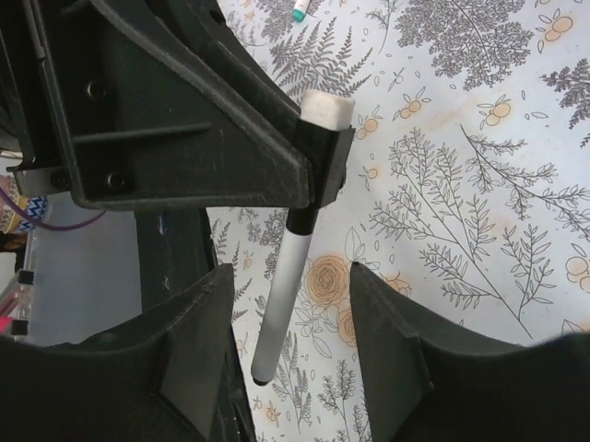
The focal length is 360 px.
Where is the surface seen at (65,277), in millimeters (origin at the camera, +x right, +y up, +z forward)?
(-399, -91, 623)

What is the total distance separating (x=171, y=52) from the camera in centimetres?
10.0

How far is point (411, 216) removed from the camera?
247 millimetres

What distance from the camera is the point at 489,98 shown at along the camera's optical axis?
0.235 m

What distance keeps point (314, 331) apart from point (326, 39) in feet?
0.907

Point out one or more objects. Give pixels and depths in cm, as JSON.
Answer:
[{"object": "pen", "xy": [287, 276], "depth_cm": 11.3}]

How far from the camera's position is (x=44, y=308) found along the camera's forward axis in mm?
648

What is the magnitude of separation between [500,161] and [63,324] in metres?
0.645

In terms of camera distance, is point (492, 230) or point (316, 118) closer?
point (316, 118)

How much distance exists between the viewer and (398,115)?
0.276 metres

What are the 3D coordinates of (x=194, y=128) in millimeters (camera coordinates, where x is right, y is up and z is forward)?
(-29, 28, 105)

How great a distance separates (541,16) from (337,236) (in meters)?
0.196

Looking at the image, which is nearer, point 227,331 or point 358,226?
point 227,331

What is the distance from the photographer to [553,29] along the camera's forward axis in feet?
0.727

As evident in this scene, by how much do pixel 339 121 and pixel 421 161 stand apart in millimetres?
183

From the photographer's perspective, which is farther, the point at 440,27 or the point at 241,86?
the point at 440,27

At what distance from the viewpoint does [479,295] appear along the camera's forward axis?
0.207 m

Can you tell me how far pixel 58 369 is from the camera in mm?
46
